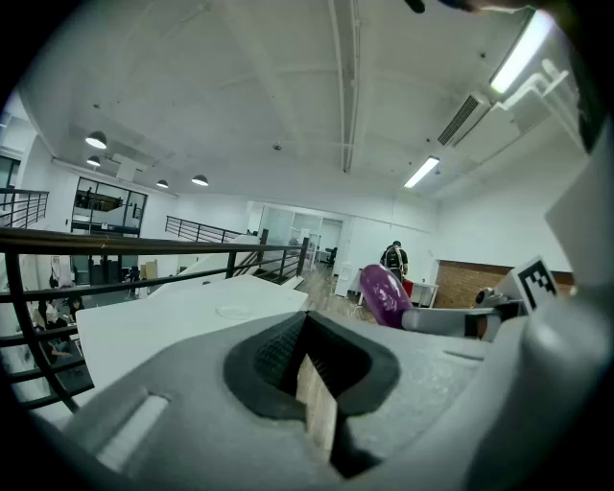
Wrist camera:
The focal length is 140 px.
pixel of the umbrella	Not in view.
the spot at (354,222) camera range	4.1 metres.
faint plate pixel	(234,310)
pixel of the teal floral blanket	Not found.
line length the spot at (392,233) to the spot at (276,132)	4.2 metres.
